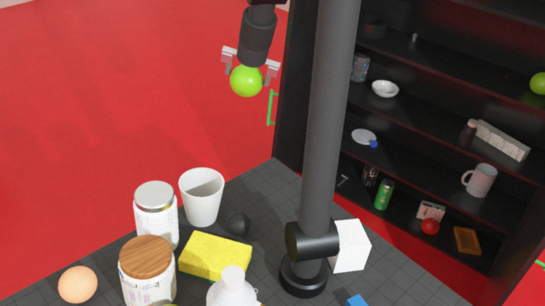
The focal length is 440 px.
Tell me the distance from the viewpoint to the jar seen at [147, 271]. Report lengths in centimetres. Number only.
63.8
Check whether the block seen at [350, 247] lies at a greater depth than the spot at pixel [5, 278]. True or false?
false
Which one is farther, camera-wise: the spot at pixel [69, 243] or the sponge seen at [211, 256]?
spot at pixel [69, 243]
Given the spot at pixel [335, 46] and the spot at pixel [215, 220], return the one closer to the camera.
spot at pixel [335, 46]
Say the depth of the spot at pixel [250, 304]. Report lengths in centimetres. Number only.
58.8
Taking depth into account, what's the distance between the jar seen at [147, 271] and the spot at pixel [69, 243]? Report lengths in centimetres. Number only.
109.3
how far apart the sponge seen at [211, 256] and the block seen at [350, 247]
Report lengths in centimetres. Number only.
23.7
